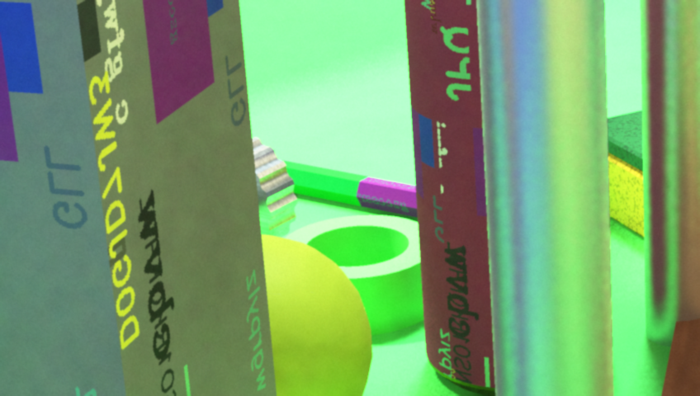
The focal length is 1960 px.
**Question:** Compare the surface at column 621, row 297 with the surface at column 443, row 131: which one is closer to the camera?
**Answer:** The surface at column 443, row 131, it seems.

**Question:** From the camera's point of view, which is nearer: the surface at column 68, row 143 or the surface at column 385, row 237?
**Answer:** The surface at column 68, row 143 is in front.

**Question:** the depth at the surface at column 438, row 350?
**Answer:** About 54.4cm.

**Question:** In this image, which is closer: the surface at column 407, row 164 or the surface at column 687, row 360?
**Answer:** That's the surface at column 687, row 360.

